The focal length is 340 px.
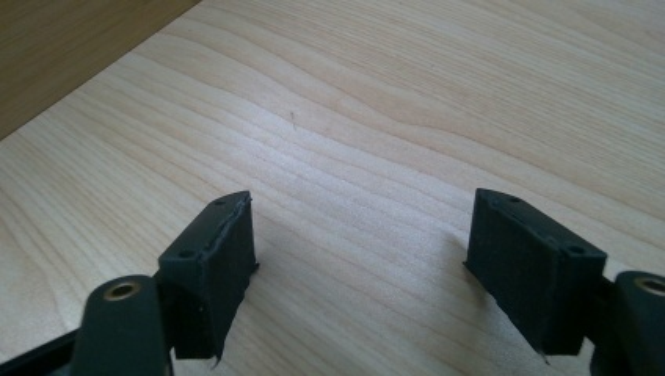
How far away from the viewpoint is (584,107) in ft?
0.45

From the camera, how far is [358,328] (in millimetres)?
95

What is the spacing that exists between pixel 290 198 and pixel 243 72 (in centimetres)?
6.6

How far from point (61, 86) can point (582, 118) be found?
20.9 centimetres

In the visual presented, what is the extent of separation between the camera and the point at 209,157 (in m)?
0.12

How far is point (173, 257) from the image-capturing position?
6.0 cm

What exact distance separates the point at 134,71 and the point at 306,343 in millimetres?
135

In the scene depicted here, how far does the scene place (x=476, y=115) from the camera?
0.14 meters

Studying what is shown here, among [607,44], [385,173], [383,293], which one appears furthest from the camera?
[607,44]

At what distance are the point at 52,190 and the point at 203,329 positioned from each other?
0.10 m

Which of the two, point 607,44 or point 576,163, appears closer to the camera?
point 576,163

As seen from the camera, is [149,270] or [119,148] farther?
[119,148]

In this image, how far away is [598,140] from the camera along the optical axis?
128 mm

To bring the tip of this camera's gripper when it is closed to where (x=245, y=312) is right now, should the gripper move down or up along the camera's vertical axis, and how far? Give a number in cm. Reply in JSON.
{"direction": "down", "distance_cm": 2.9}

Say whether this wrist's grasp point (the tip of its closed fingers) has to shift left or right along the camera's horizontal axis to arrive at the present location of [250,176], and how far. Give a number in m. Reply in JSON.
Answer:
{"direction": "left", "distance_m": 0.038}

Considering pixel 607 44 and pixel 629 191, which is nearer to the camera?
pixel 629 191

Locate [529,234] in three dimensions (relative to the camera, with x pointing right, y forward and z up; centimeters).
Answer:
(4.0, 6.8, -0.9)

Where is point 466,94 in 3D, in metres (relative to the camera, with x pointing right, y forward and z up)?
(0.056, 0.140, 0.038)

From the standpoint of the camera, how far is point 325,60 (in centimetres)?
15.1

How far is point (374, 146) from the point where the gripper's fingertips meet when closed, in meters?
0.03

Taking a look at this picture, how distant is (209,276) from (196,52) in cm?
12.7

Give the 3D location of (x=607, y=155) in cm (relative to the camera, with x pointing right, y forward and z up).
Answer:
(10.1, 12.4, 1.2)

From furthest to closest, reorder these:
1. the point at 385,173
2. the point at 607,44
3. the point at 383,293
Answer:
the point at 607,44, the point at 385,173, the point at 383,293

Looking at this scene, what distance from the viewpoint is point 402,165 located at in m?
0.12

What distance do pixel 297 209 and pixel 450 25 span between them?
0.12 m

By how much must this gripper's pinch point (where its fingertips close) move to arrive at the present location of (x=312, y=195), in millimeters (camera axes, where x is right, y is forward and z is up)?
(-15, 5, 4)

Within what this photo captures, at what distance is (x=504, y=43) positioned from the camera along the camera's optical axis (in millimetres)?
156
